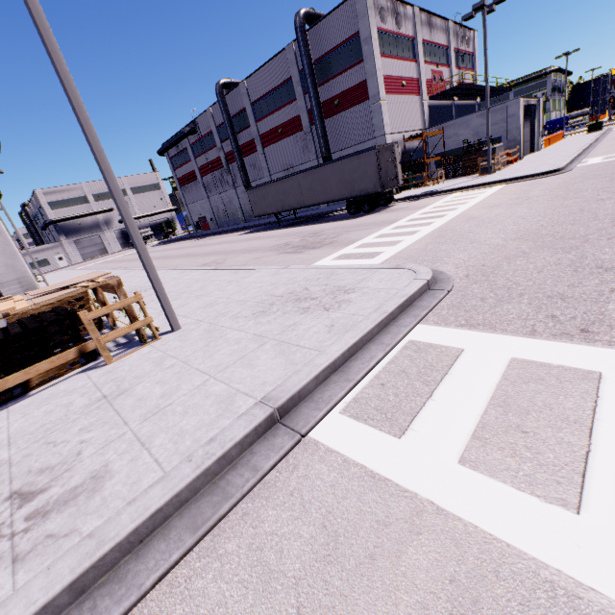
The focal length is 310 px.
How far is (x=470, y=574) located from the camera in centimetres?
204

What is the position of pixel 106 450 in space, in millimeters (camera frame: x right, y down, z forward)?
(-2482, 1759, 3791)

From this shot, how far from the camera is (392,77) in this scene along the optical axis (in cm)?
2662

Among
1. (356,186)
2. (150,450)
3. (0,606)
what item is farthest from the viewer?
(356,186)

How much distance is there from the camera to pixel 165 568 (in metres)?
2.51

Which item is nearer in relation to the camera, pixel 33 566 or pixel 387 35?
pixel 33 566

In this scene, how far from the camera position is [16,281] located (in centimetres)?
1027

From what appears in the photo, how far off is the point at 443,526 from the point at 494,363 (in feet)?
7.41

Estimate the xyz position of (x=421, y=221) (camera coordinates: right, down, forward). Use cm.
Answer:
(514, -388, 1388)

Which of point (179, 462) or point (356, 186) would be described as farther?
point (356, 186)

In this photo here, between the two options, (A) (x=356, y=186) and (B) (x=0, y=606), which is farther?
(A) (x=356, y=186)

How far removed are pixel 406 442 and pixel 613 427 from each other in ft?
5.85

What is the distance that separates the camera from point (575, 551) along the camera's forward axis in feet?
6.63

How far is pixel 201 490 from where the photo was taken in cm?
311

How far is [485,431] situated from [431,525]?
43.9 inches

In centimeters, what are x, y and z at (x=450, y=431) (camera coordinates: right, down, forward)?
(145, 126, 312)

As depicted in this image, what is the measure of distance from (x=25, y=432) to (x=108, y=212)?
7867cm

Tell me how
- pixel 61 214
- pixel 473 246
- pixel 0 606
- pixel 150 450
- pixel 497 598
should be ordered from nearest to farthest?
pixel 497 598 → pixel 0 606 → pixel 150 450 → pixel 473 246 → pixel 61 214

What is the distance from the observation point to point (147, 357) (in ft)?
20.4

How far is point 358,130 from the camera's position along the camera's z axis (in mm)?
27797

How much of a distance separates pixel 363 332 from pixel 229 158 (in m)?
43.6

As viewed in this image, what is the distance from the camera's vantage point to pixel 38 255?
6094cm

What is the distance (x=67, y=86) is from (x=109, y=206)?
76.7 metres
